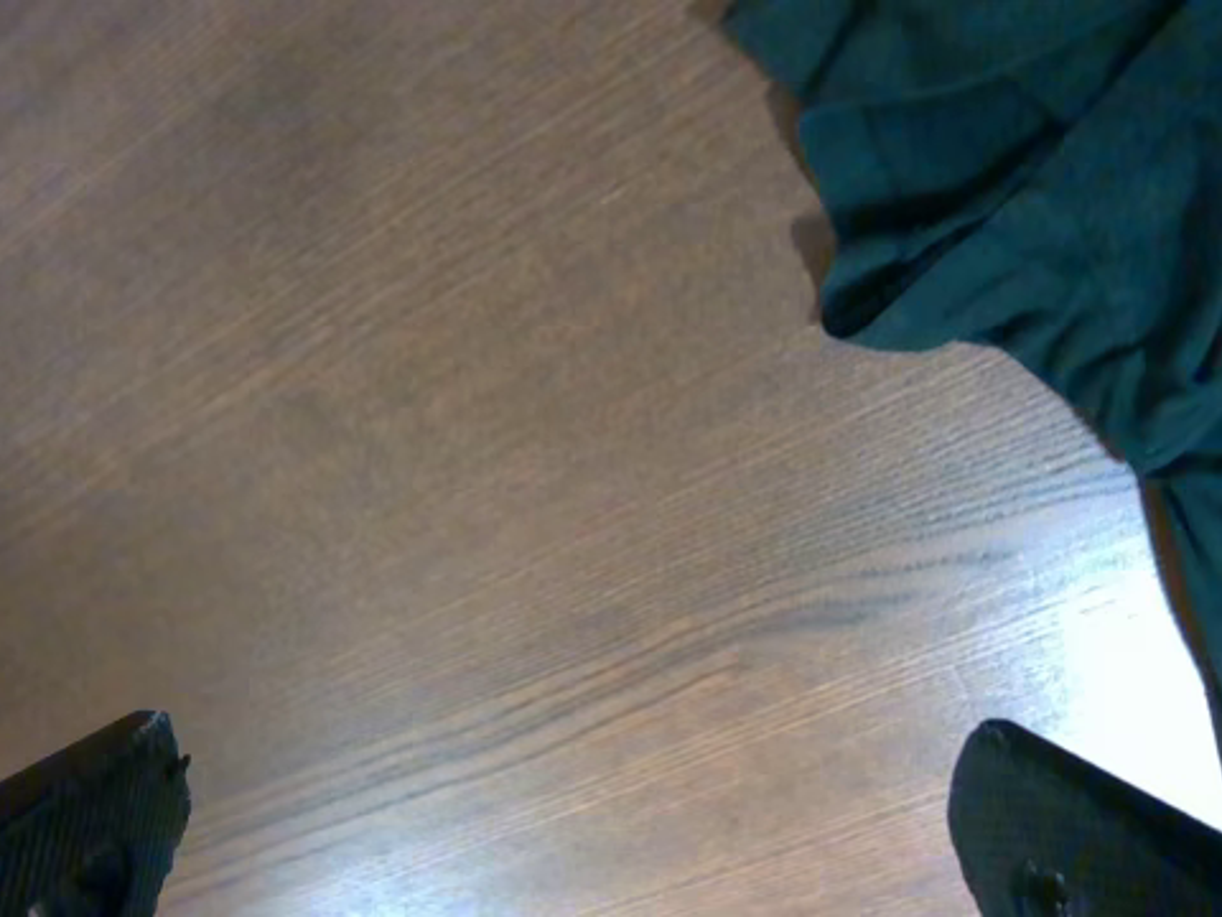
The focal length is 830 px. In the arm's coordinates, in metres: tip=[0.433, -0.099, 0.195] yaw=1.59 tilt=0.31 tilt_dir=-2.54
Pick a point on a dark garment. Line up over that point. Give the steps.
Dark garment: pixel (1098, 164)
Going straight down, the gripper lands at: (672, 461)
Offset right in the picture ≈ 0.123 m
Offset up in the picture ≈ 0.095 m
Picture right, in the arm's axes = (cos(yaw), sin(yaw)) = (cos(1.59), sin(1.59)) = (-0.019, 1.000)
Picture up, in the arm's axes = (-sin(yaw), cos(yaw)) = (-1.000, -0.019)
Move = offset right × picture right + offset up × picture up = 0.123 × (-0.019, 1.000) + 0.095 × (-1.000, -0.019) = (-0.097, 0.121) m
New position = tip + move = (0.433, -0.099) + (-0.097, 0.121) = (0.336, 0.022) m
Length of the move = √((-0.097)² + 0.121²) = 0.155 m
Lined up before the move (within 0.02 m)? 0.155 ≥ 0.02, so no
